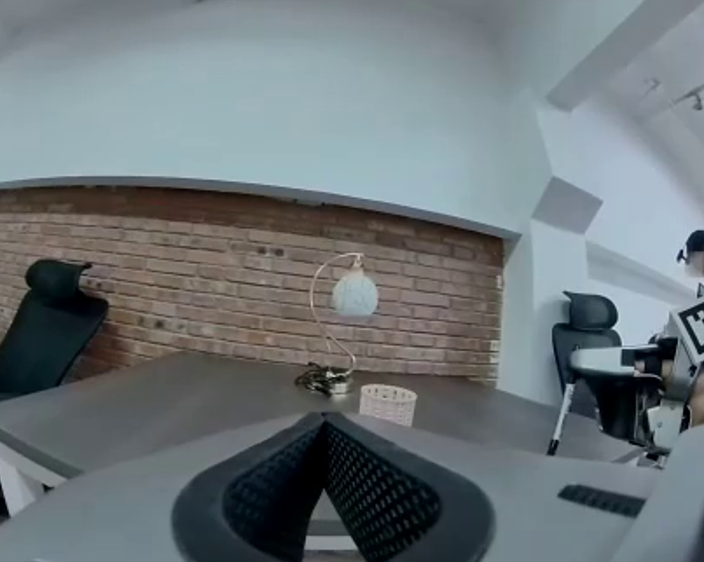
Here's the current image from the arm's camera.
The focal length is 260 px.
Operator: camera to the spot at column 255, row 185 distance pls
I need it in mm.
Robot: The spot at column 255, row 185 sits about 948 mm away.
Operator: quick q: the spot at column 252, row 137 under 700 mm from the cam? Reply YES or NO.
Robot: NO
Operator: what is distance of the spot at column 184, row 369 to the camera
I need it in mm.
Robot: Approximately 673 mm.
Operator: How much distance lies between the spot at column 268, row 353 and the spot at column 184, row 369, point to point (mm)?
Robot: I'd say 356 mm.
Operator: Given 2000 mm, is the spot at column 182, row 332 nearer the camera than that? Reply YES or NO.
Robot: YES
